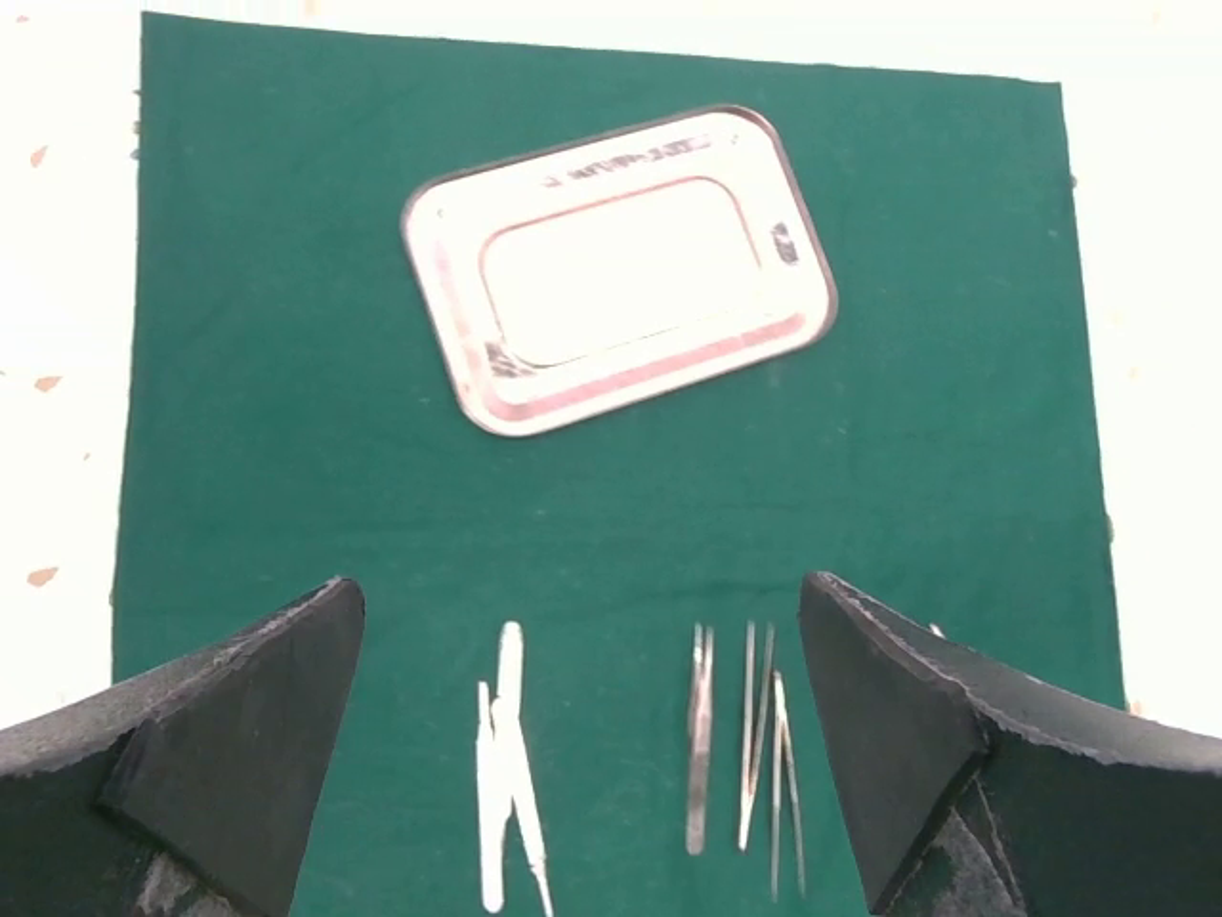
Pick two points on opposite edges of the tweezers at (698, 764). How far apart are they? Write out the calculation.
Real size ≈ 13.0 cm
Edge pixels: (696, 855), (702, 627)
Apparent size = √((702 − 696)² + (855 − 627)²) = 228 px
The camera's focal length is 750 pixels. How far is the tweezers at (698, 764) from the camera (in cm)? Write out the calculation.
Depth = focal length × real size ÷ apparent size = 750 × 13.0 ÷ 228 = 42.8 cm
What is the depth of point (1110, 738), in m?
0.070
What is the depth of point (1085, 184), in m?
0.528
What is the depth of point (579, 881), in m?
0.417
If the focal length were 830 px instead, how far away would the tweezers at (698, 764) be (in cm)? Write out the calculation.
Depth = focal length × real size ÷ apparent size = 830 × 13.0 ÷ 228 = 47.3 cm
